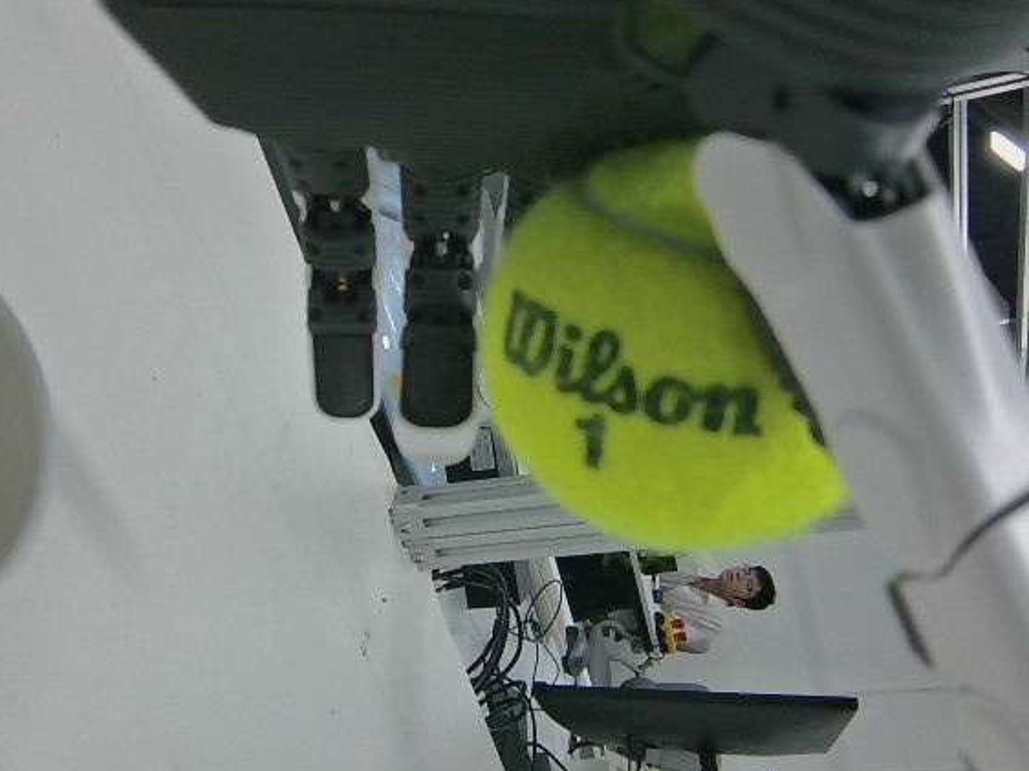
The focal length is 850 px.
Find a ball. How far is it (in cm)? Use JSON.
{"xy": [639, 396], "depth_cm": 9.8}
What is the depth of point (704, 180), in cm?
8.4
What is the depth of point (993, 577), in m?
0.074
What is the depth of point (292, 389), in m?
0.554
